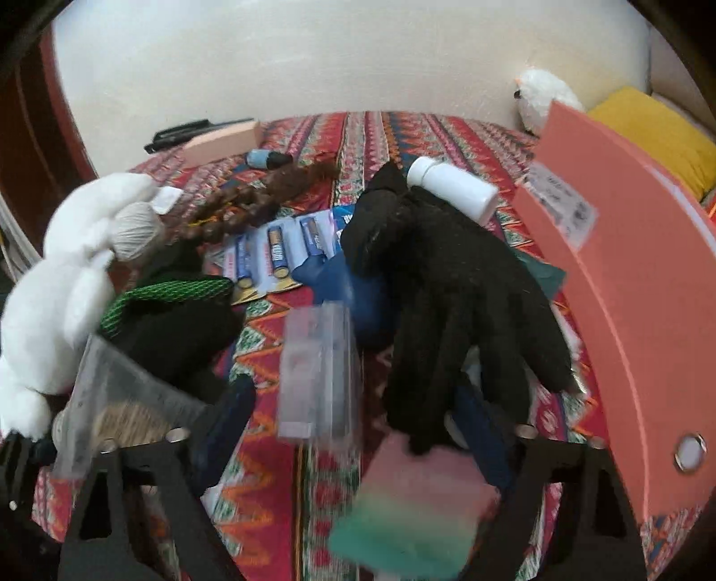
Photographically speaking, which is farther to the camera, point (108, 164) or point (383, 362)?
point (108, 164)

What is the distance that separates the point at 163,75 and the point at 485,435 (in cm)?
79.0

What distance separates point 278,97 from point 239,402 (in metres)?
0.661

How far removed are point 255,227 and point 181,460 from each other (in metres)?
0.227

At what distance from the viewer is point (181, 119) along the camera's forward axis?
54.1cm

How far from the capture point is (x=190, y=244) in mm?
223

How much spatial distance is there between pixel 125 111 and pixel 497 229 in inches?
31.81

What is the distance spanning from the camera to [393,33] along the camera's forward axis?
1.426 ft

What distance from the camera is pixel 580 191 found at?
182 millimetres

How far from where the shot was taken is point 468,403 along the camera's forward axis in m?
0.087

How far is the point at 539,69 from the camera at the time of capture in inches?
16.45

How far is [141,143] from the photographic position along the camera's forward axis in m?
0.568

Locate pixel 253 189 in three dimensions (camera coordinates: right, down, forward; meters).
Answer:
(-0.099, -0.108, 0.264)

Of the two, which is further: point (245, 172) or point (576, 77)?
point (576, 77)

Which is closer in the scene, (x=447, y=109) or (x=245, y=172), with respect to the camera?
(x=245, y=172)

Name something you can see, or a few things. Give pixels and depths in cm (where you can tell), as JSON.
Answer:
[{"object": "patterned cloth", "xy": [367, 134], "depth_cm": 34.9}, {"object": "black glove", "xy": [452, 286]}, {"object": "clear plastic case", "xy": [318, 371]}, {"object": "orange box", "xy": [627, 286], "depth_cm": 14.8}, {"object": "white bottle", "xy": [452, 188]}]

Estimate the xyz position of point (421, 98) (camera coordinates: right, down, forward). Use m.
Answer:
(0.092, -0.353, 0.450)

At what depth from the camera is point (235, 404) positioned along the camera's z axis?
0.083 metres
